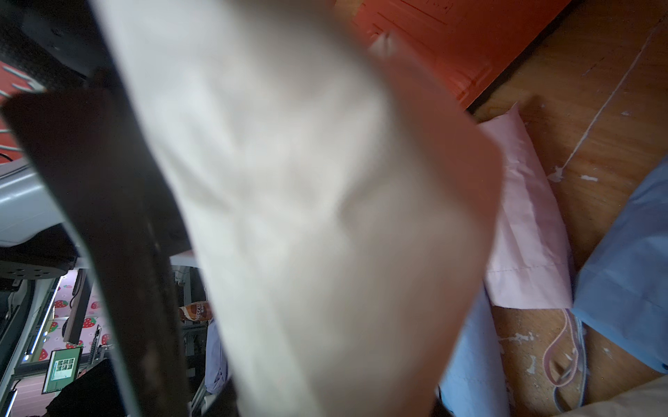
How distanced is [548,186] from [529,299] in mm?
94

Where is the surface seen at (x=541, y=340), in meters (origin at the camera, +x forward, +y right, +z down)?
(0.205, 0.189, 0.112)

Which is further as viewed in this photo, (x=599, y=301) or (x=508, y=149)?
(x=508, y=149)

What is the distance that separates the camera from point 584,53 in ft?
0.708

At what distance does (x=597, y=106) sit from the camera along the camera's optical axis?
203 mm

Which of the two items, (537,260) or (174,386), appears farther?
(537,260)

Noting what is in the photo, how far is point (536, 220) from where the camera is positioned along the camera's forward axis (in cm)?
19.1

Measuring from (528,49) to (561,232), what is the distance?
0.614ft

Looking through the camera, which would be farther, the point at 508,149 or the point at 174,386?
the point at 508,149

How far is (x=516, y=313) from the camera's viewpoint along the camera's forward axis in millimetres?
221

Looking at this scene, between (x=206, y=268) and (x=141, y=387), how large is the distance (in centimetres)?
3.1

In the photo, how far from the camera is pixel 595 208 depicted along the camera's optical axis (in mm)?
195

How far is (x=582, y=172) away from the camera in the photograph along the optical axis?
0.669 ft

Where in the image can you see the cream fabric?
[307,216]

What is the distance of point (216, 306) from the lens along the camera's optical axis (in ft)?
0.236

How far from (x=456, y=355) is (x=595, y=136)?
9.61 inches

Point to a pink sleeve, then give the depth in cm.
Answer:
(527, 223), 19.4 cm

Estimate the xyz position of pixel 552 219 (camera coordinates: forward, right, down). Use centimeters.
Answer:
(19.3, 18.7, 1.2)

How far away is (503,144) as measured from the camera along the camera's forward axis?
0.215 meters
